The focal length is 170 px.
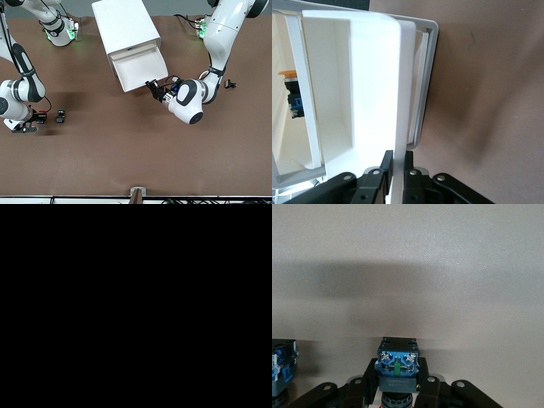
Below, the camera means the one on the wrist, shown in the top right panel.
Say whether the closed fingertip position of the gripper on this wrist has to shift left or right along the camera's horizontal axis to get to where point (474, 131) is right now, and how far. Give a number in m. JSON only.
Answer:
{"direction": "right", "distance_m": 0.110}

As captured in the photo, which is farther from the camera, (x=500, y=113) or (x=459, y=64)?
(x=459, y=64)

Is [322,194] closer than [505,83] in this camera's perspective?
Yes

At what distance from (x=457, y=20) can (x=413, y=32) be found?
180mm

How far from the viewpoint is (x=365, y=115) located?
26.2cm

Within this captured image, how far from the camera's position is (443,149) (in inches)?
12.72

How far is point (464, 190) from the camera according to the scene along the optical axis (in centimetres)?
9.8

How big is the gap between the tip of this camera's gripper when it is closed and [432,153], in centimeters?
20.9

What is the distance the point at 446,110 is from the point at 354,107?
0.557 ft

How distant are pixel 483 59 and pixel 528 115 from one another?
93 millimetres

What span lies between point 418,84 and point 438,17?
0.126 metres

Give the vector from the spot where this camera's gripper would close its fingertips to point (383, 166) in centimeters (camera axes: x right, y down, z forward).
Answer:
(-1.0, -1.3, -3.5)

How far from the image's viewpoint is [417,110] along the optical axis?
0.362 metres

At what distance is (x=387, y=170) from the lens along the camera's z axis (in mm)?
124

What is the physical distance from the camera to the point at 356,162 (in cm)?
32.1

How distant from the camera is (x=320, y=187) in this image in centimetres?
9.9

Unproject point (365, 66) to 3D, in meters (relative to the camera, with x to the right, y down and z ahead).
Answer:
(-0.061, -0.052, 0.228)

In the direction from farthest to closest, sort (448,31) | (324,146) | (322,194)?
1. (324,146)
2. (448,31)
3. (322,194)

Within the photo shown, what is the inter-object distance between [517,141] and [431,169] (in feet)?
0.694

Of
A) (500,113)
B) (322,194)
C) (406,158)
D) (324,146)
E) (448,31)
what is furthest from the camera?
(324,146)

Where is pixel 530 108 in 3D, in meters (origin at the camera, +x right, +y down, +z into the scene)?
(0.135, 0.005, 0.181)

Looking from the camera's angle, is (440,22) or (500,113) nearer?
(500,113)

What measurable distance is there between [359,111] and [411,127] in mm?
137

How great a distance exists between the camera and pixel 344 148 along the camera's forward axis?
1.138ft

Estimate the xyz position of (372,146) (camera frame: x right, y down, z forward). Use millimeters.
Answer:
(-57, 67, 256)

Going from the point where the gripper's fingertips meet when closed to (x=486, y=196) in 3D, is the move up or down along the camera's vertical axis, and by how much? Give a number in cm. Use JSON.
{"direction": "down", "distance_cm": 7.6}

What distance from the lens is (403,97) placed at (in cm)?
12.9
